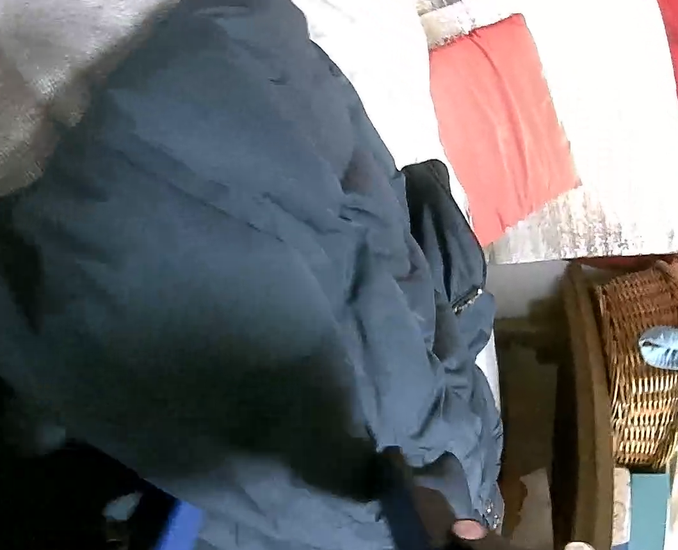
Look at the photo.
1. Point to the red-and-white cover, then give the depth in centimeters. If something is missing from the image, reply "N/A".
(x=503, y=121), 65.3 cm
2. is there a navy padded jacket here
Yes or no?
Yes
